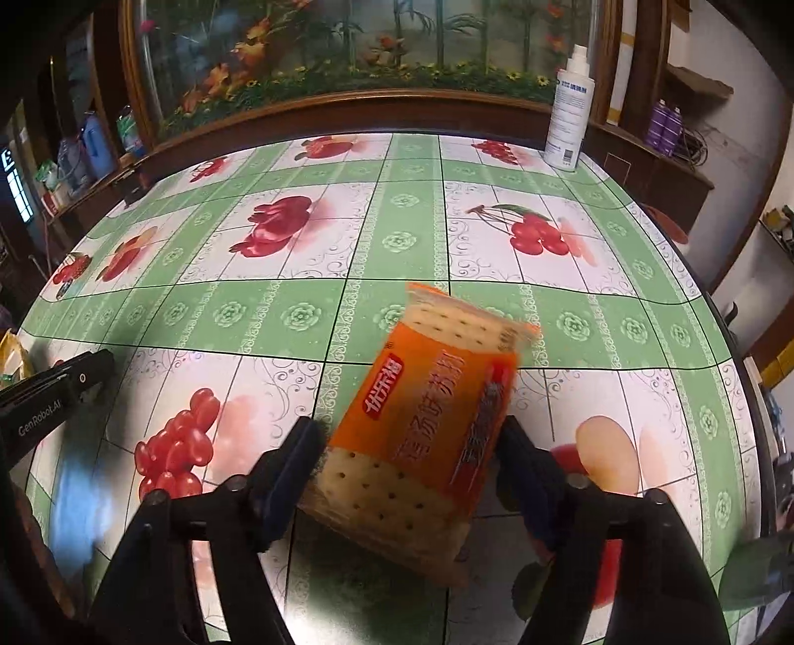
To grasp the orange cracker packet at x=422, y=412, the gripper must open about 2 inches.
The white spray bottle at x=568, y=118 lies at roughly 10 inches from the camera.
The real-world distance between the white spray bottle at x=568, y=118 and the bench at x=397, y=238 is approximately 11 inches.
